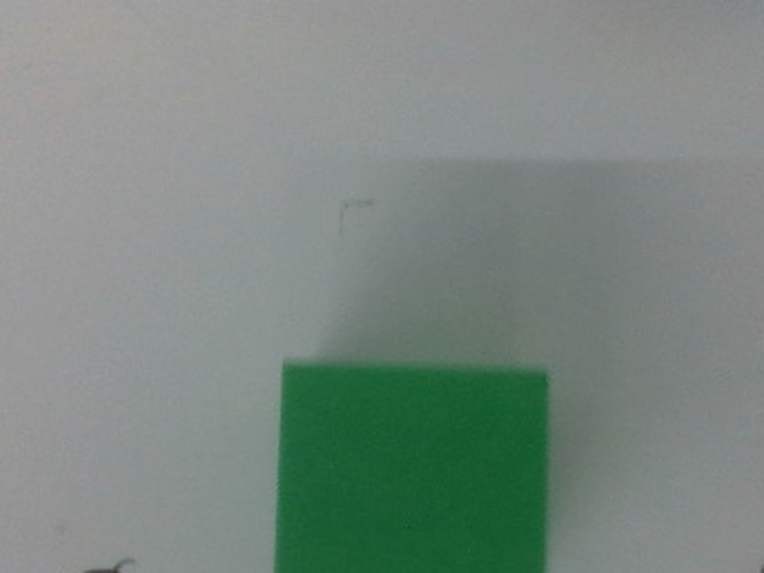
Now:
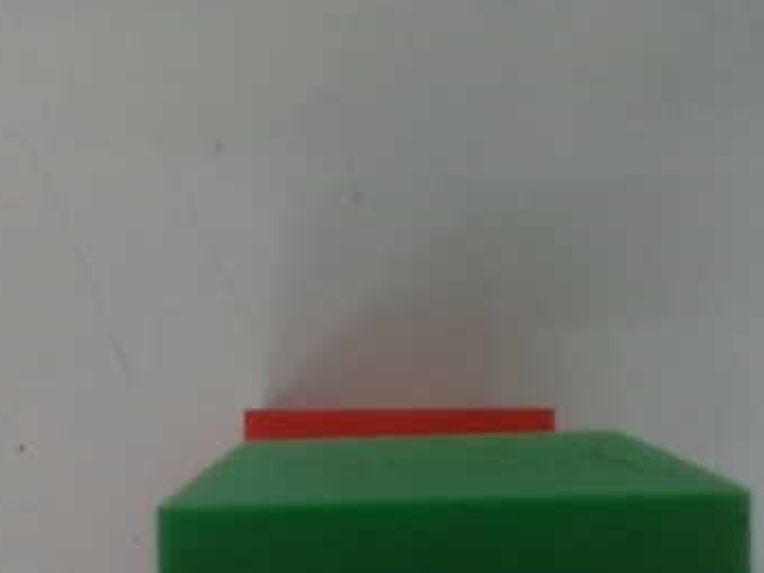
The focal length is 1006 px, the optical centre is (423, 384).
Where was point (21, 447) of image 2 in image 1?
out of view
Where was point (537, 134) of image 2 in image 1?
out of view
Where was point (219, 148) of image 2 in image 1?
out of view
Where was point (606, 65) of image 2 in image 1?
out of view
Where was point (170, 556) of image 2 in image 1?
on the gripper
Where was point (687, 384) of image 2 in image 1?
out of view
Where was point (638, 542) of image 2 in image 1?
moved
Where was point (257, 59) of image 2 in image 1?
out of view
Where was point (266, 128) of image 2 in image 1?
out of view
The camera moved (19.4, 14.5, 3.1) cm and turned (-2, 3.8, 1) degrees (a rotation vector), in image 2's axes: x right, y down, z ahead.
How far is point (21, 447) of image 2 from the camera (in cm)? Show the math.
Match in image 1: out of view, so can't triangulate
Depth ≈ 19.9 cm
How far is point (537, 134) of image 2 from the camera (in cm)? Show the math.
Match in image 1: out of view, so can't triangulate
Depth ≈ 20.7 cm
